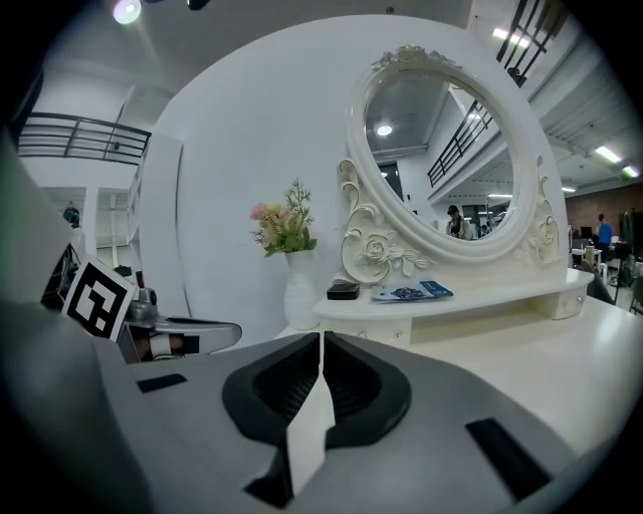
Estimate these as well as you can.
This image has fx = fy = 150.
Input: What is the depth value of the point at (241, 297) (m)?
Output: 0.571 metres
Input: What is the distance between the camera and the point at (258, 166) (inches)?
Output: 18.9 inches
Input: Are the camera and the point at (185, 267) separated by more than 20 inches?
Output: yes
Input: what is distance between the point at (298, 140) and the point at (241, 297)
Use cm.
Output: 62.2 centimetres
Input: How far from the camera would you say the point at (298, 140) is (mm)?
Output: 418 millimetres
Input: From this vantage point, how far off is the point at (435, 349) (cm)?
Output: 21.2 centimetres
